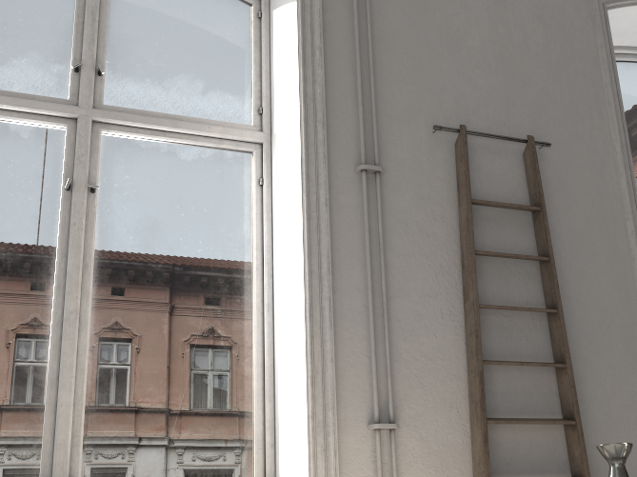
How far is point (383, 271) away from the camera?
144 inches

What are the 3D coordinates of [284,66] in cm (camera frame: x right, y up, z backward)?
(-17, 85, -419)

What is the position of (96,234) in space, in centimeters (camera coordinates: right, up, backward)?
(-100, 2, -388)

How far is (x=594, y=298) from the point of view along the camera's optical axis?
13.3ft

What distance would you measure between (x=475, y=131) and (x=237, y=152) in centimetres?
118

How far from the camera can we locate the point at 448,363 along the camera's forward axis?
12.0ft

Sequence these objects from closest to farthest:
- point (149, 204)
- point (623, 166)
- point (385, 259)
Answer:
point (385, 259)
point (149, 204)
point (623, 166)

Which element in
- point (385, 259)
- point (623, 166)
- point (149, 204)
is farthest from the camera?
point (623, 166)

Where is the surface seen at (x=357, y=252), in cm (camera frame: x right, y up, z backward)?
(17, -6, -370)

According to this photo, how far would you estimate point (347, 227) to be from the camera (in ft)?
12.2

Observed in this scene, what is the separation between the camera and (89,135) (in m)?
3.99

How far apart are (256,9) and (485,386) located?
7.66 feet

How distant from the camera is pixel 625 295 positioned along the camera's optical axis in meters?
4.11

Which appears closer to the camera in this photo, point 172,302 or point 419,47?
point 172,302

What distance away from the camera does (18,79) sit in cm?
402

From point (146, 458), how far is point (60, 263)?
36.5 inches

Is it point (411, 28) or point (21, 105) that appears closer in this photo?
point (21, 105)

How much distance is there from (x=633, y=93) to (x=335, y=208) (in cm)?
265

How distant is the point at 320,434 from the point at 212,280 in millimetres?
992

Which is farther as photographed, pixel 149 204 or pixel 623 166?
pixel 623 166

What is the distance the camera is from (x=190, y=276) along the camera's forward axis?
396 centimetres

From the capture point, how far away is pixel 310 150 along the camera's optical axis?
3.80 metres

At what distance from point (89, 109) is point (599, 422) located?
2.78m
